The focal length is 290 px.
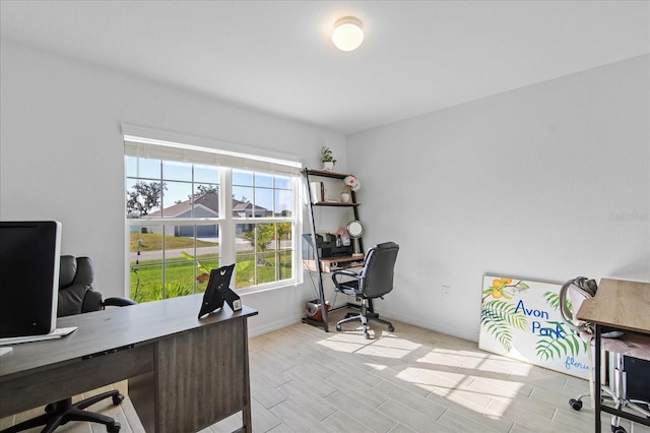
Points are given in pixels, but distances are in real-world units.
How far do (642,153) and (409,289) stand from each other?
95.4 inches

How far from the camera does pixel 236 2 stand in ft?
5.52

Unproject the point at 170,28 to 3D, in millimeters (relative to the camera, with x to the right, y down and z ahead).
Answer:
(-1003, -1214, 1906)

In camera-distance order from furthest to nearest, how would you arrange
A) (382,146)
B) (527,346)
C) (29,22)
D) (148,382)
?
1. (382,146)
2. (527,346)
3. (29,22)
4. (148,382)

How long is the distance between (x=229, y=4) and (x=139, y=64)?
3.66 ft

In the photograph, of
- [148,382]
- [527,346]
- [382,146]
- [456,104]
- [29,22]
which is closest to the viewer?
[148,382]

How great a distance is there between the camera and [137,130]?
252 centimetres

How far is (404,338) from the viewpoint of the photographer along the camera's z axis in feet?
10.5

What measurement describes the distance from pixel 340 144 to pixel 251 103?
160 cm

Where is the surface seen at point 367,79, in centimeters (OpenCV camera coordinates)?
(38, -123, 265)

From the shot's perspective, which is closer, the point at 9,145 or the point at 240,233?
the point at 9,145

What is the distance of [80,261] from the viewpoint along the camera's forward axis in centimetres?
210

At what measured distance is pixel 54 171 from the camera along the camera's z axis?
7.19 ft

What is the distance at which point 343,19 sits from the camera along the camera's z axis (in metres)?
1.83

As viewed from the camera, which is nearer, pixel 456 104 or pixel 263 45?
pixel 263 45

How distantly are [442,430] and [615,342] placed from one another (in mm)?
1164

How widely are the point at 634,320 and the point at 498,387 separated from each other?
1.13 metres

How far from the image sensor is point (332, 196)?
424 centimetres

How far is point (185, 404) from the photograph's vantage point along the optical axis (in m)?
1.49

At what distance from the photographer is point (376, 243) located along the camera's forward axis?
13.2 ft

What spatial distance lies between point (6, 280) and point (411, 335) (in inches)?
129

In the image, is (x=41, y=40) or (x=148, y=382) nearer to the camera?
(x=148, y=382)

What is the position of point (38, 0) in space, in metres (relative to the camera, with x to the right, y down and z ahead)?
(-1.62, -1.22, 1.66)
